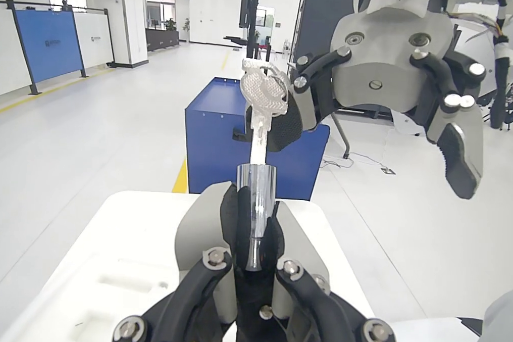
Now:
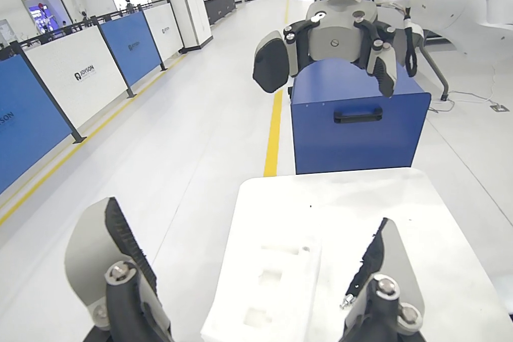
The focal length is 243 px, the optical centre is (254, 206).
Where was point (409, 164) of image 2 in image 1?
[308, 198]
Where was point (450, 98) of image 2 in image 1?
[350, 157]
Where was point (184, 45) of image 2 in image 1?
[114, 59]
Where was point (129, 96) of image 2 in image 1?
[31, 93]
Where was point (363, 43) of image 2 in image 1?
moved
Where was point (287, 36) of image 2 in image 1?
moved
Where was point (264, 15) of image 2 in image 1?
[204, 56]
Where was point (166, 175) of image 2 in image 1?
[46, 184]
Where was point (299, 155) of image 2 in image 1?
[192, 171]
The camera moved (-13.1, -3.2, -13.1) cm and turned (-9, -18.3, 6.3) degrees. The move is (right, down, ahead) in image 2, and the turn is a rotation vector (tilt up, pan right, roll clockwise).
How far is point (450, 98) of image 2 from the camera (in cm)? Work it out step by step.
Match in image 1: (350, 157)
Lens distortion: too large to triangulate
Depth ≈ 224.3 cm
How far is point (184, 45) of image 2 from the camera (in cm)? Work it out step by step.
Match in image 1: (114, 59)
Lens distortion: too large to triangulate
Depth ≈ 559.7 cm
